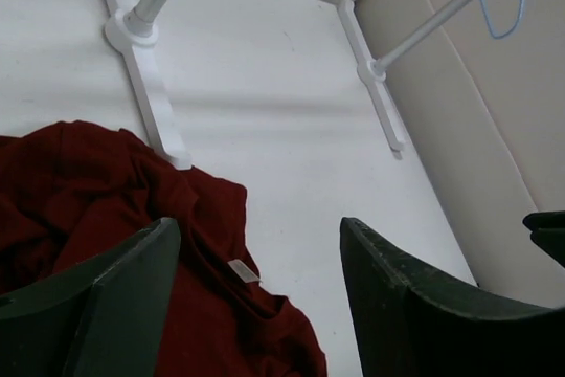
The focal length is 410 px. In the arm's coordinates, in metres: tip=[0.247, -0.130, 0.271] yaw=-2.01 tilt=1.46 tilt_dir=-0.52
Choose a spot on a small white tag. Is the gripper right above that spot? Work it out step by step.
Small white tag: pixel (241, 268)
Where the gripper would land: (69, 337)
Error right in the image ≈ 0.127 m
Error up in the image ≈ 0.070 m
Image right, in the arm's axes = (cos(yaw), sin(yaw)) = (cos(-2.01), sin(-2.01)) = (-0.425, -0.905)
Image up, in the arm's axes = (-sin(yaw), cos(yaw)) = (0.905, -0.425)
Move = error right · image right + error up · image up = 0.127 · (-0.425, -0.905) + 0.070 · (0.905, -0.425) = (0.009, -0.145) m
New position = tip + move = (0.247, -0.130) + (0.009, -0.145) = (0.256, -0.275) m
Distance to move = √(0.009² + (-0.145)²) = 0.145 m
Lined up (within 0.02 m)? 0.145 ≥ 0.02, so no
